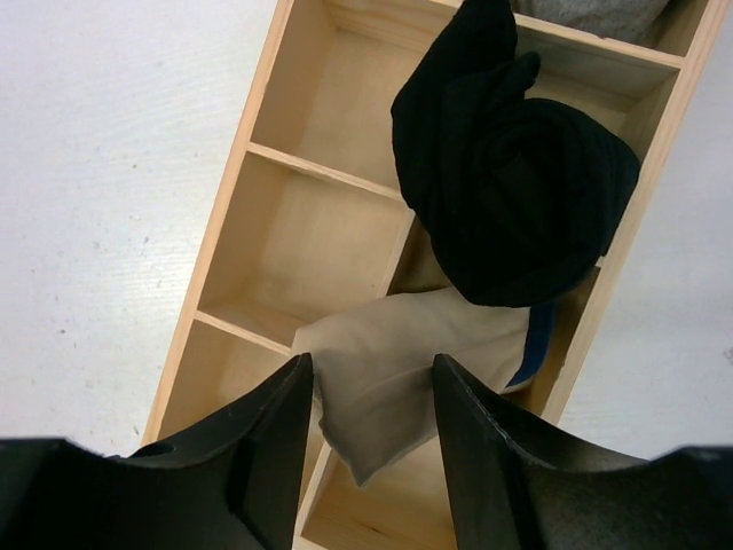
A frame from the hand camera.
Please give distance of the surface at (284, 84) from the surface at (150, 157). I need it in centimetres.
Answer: 10.0 centimetres
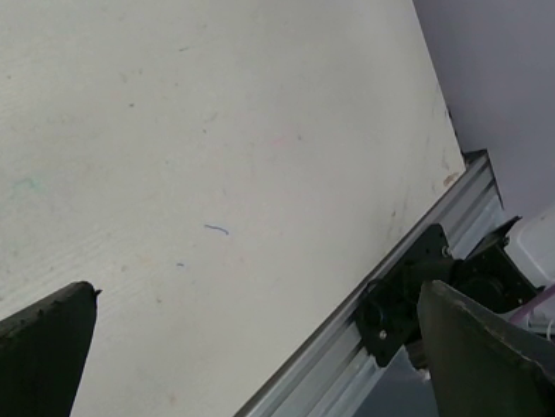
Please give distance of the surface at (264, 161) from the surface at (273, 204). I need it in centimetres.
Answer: 3.8 centimetres
